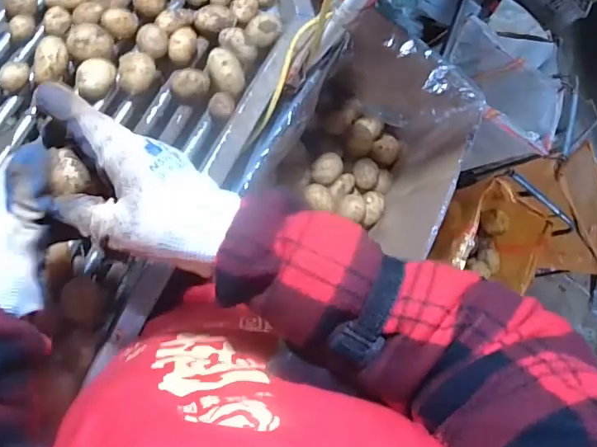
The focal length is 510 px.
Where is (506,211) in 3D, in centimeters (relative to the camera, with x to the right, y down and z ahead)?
(44.3, -1.8, 102.1)

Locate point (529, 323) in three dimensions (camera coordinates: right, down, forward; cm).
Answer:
(15.0, 6.8, 30.3)

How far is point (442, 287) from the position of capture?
32.2 cm

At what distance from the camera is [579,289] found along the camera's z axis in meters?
2.012

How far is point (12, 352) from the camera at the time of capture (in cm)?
29.4

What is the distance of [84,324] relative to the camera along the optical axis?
0.505 meters

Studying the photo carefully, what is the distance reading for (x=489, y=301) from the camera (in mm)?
317

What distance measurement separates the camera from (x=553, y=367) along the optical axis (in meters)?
0.241

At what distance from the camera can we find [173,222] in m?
0.312

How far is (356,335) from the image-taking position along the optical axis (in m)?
0.324

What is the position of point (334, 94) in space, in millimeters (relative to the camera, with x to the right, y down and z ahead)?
(64, -222, 858)

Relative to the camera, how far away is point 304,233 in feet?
1.039
